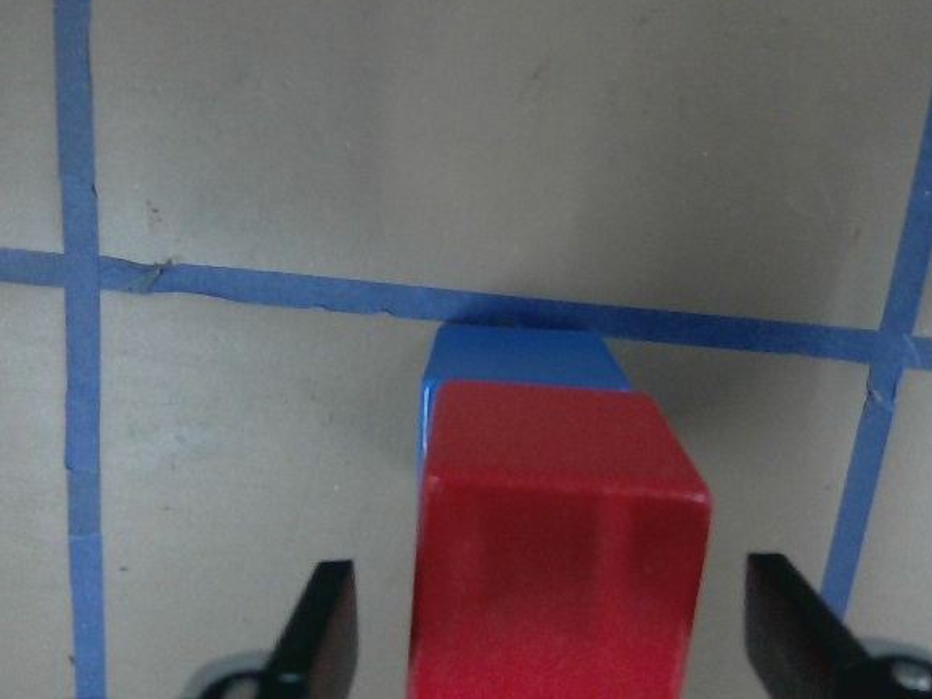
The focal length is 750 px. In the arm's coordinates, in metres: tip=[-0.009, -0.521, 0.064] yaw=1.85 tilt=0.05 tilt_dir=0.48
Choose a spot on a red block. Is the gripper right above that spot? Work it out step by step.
Red block: at (560, 537)
Spot straight below the gripper: (546, 582)
Offset right in the picture: about 0.000 m
Offset up in the picture: about 0.026 m
Picture right, in the arm's axes = (cos(yaw), sin(yaw)) = (cos(1.85), sin(1.85)) = (-0.276, 0.961)
Picture up, in the arm's axes = (-sin(yaw), cos(yaw)) = (-0.961, -0.276)
Move = offset right * picture right + offset up * picture up = 0.000 * (-0.276, 0.961) + 0.026 * (-0.961, -0.276) = (-0.025, -0.007) m
Target = tip + move = (-0.009, -0.521) + (-0.025, -0.007) = (-0.034, -0.528) m
Distance to move = sqrt((-0.025)^2 + (-0.007)^2) = 0.026 m
Lined up (within 0.02 m)? 0.026 >= 0.02, so no
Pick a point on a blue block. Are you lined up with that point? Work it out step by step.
Blue block: at (521, 360)
Spot straight below the gripper: (546, 582)
Offset right in the picture: about -0.004 m
Offset up in the picture: about 0.042 m
Picture right, in the arm's axes = (cos(yaw), sin(yaw)) = (cos(1.85), sin(1.85)) = (-0.276, 0.961)
Picture up, in the arm's axes = (-sin(yaw), cos(yaw)) = (-0.961, -0.276)
Move = offset right * picture right + offset up * picture up = -0.004 * (-0.276, 0.961) + 0.042 * (-0.961, -0.276) = (-0.039, -0.015) m
Target = tip + move = (-0.009, -0.521) + (-0.039, -0.015) = (-0.048, -0.536) m
Distance to move = sqrt((-0.039)^2 + (-0.015)^2) = 0.042 m
Lined up (within 0.02 m)? 0.042 >= 0.02, so no
